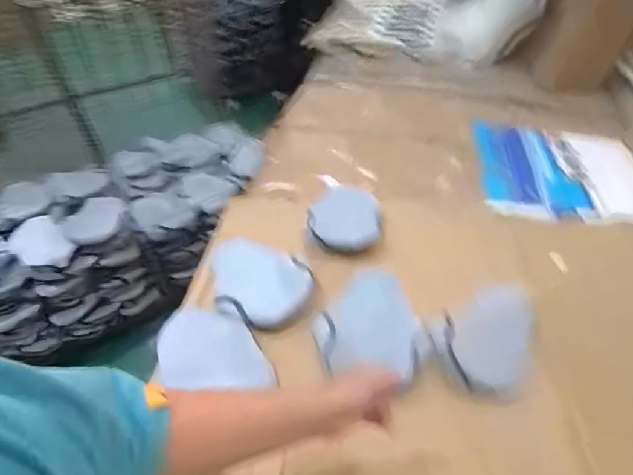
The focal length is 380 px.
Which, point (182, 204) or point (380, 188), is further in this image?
point (182, 204)

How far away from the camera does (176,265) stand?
144.2cm

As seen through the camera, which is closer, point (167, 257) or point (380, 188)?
point (380, 188)

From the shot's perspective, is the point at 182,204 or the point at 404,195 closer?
the point at 404,195

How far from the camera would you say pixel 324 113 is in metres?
1.455

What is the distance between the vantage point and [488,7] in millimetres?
1728

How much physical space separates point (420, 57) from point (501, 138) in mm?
754

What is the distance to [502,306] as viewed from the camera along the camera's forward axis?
0.782m

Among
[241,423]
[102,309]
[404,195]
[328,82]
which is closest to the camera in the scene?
[241,423]

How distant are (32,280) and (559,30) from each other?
2.012 metres

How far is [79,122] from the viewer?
169.7cm

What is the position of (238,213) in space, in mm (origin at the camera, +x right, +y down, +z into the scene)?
(-231, -70, 1120)

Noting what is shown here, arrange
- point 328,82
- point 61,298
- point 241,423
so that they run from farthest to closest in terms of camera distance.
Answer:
point 328,82 > point 61,298 > point 241,423

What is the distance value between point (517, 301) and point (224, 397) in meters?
0.637

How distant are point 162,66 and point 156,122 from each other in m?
0.307

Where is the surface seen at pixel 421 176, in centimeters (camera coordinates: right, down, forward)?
(30.8, -18.0, 111.5)

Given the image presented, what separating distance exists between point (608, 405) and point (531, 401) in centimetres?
9.0

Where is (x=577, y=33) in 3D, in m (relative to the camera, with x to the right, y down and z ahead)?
(0.953, -0.746, 1.389)

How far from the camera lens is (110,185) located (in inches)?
60.51

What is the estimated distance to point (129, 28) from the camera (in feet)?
4.735

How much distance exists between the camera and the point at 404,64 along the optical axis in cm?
167.5

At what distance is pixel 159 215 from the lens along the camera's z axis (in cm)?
136.1

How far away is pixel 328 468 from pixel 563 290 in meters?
0.600
